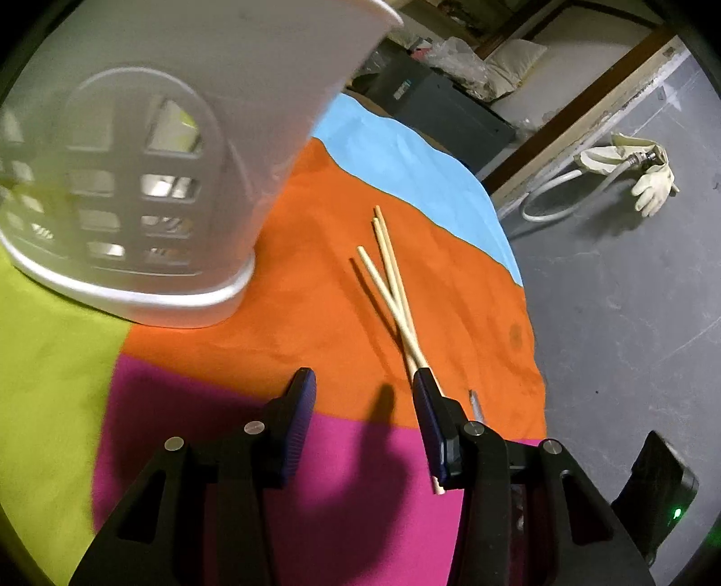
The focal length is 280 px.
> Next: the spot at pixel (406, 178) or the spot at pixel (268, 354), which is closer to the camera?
I'd say the spot at pixel (268, 354).
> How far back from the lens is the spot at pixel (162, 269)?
Around 0.074 m.
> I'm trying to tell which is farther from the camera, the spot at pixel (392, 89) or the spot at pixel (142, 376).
The spot at pixel (392, 89) is deeper.
